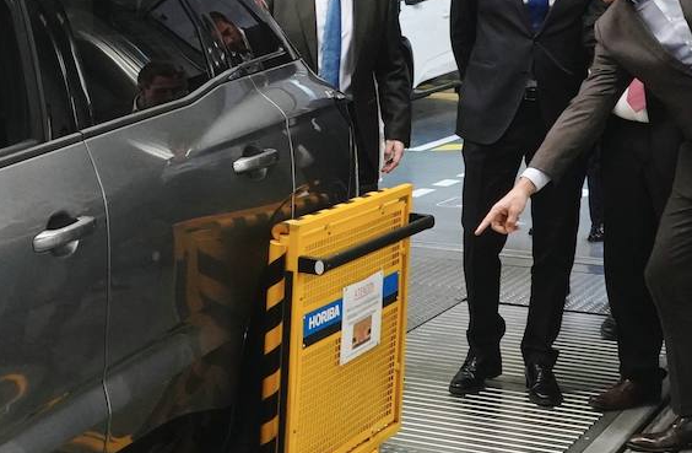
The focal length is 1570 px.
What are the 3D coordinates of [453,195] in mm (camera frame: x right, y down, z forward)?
(648, -190, 9728)

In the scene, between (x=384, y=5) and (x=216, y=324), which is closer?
(x=216, y=324)

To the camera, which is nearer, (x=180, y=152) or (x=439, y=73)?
(x=180, y=152)

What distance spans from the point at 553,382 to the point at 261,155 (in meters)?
2.05

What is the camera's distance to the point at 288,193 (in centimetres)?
405

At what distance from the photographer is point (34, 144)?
9.98ft

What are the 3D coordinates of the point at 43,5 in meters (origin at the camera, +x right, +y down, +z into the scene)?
(-0.63, -0.46, 3.22)

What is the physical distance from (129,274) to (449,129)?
10.1 m

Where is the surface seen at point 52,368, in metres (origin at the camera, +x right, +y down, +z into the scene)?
(-0.56, 0.27, 2.97)

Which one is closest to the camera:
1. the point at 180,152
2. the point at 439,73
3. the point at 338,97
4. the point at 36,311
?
the point at 36,311

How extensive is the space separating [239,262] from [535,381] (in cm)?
204

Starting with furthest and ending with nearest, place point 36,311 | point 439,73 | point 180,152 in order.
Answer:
point 439,73 > point 180,152 > point 36,311

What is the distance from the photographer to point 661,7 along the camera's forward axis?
477 centimetres

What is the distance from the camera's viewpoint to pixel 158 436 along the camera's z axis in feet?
11.7

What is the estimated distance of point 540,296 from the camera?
5532 mm

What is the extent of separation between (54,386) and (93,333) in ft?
0.55

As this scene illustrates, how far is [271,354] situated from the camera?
3.79 m

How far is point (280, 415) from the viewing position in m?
3.85

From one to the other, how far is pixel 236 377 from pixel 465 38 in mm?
2144

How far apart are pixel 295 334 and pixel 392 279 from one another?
619 millimetres

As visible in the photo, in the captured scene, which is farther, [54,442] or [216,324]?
[216,324]

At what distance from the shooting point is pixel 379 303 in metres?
4.26

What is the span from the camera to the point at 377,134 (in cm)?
597
